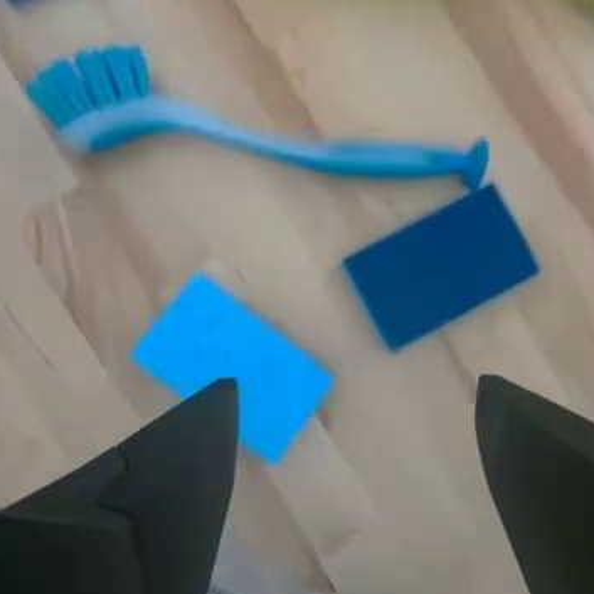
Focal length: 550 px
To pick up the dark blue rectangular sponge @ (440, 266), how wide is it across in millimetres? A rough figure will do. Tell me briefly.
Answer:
Maybe 61 mm.
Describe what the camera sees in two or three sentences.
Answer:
A blue long-handled brush and two flat rectangular pieces, one bright blue and one dark blue, lie on a light wooden surface. Two dark gripper fingers reach in from the bottom corners of the view.
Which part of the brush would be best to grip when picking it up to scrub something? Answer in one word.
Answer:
Handle
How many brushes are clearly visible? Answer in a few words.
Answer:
Just one
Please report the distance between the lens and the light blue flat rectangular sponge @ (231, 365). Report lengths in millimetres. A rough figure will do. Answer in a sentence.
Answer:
The camera is 314 mm from the light blue flat rectangular sponge @ (231, 365).
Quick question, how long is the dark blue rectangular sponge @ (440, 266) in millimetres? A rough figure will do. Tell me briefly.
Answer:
About 104 mm.
